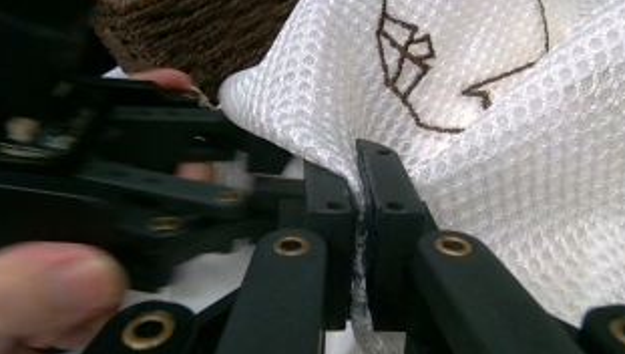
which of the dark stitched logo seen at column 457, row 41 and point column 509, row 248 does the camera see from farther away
the dark stitched logo seen at column 457, row 41
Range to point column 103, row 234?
12.3 centimeters
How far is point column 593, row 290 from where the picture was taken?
12.2 centimeters
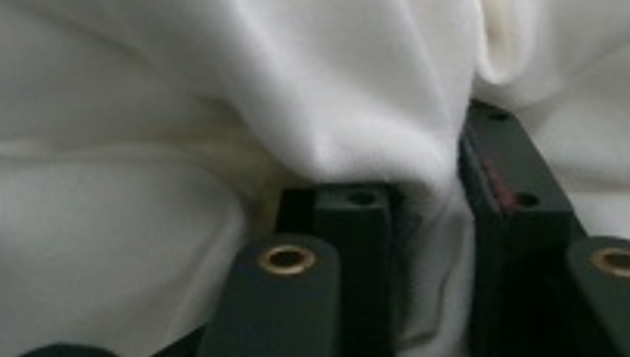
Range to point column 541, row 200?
7.6 centimeters
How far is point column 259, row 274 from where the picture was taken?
7.1 centimeters
